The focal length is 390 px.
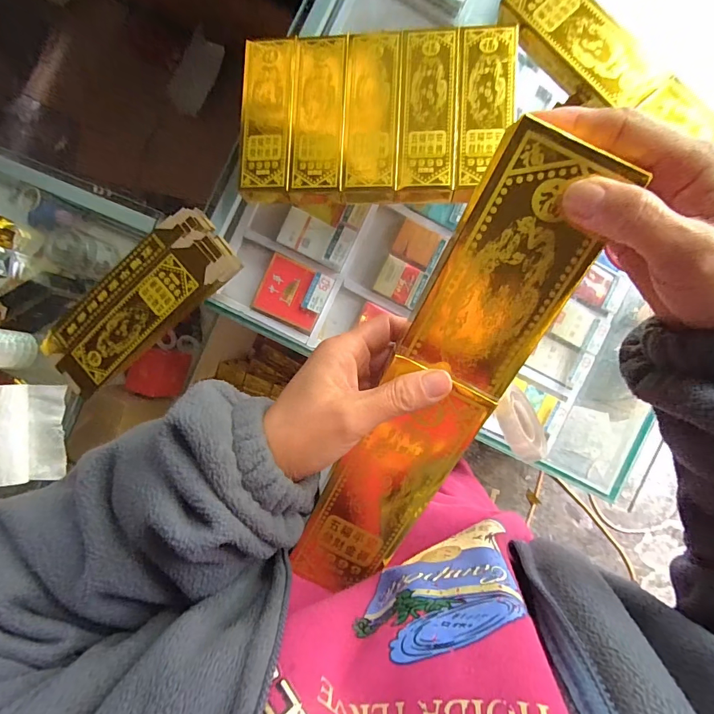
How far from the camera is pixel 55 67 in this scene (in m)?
1.313

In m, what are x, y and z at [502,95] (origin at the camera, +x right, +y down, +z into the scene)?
(0.159, -0.286, 0.427)

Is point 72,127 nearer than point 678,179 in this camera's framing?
No

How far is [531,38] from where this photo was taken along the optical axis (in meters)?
0.436

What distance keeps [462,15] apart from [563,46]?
190 millimetres

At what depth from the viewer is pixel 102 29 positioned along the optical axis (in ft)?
4.229

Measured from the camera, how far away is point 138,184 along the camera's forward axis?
1389mm

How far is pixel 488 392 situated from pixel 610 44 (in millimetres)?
439

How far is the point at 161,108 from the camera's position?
1.353 meters

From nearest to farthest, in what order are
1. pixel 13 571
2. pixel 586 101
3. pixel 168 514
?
pixel 168 514 → pixel 13 571 → pixel 586 101

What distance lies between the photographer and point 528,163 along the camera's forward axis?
0.178 m

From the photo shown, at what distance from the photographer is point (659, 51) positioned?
0.518 metres

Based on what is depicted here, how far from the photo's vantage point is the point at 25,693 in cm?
17.8

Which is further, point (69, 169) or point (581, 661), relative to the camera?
point (69, 169)

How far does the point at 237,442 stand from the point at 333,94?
42.6 centimetres

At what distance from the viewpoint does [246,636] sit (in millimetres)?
195

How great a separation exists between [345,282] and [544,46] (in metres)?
0.348

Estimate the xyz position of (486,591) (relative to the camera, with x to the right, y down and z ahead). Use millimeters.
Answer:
(71, 128, 213)

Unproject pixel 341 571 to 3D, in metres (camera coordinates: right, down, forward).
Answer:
(-0.011, 0.155, 0.281)

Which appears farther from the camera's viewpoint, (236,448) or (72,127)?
(72,127)

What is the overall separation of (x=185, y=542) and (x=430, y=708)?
130 millimetres

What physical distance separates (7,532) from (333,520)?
0.189 metres

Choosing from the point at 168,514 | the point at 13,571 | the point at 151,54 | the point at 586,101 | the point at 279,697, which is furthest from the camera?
the point at 151,54
